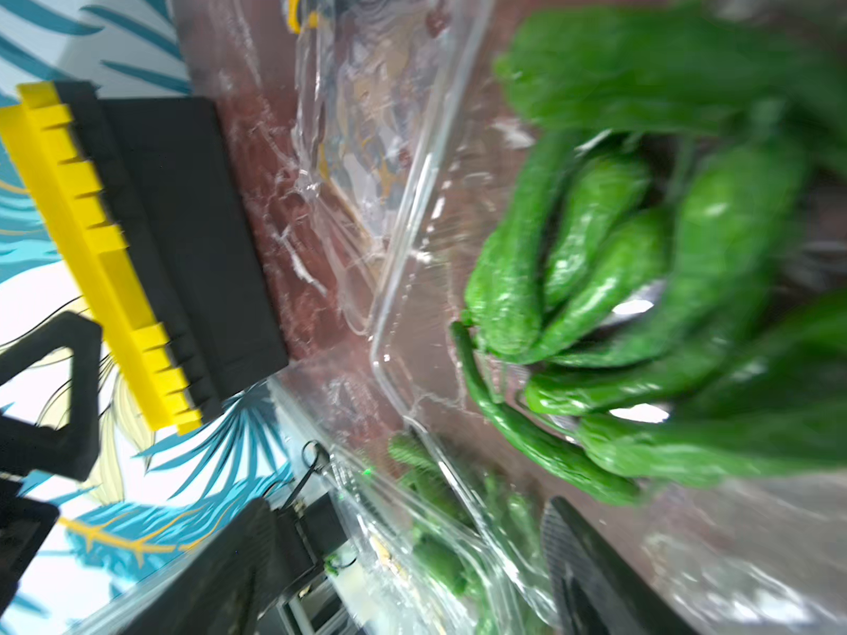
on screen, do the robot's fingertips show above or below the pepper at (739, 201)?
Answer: below
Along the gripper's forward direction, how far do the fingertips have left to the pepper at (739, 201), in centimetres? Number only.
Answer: 1.2
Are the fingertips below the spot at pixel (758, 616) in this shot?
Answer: no
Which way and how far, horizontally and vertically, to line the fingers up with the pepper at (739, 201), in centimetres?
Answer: right by 6.8; up by 7.4
